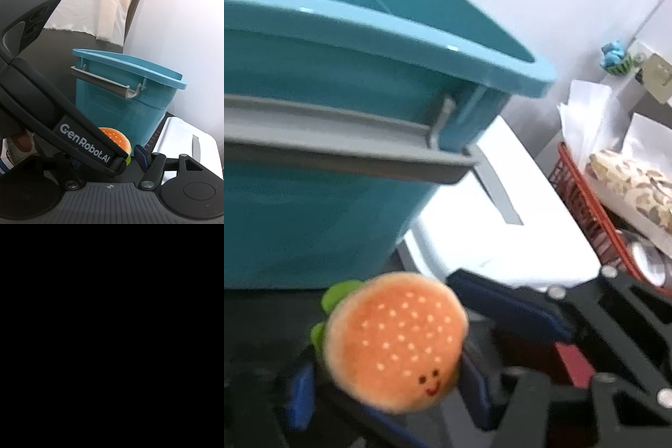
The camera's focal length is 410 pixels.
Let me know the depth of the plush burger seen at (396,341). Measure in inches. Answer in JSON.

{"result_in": 4.1}

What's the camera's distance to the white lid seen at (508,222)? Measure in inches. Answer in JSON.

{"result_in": 11.2}

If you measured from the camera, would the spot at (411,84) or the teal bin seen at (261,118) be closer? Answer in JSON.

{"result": "teal bin seen at (261,118)"}

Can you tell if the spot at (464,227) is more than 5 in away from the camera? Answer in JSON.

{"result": true}

